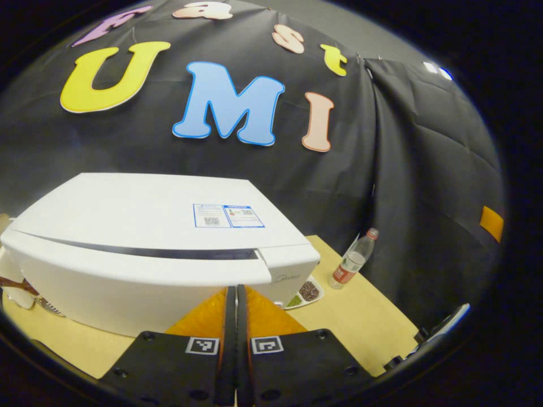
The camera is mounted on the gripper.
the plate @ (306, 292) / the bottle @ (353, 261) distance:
161 millimetres
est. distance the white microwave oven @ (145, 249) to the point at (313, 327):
424 millimetres
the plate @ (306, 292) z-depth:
444 millimetres
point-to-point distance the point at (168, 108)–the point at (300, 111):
481 millimetres
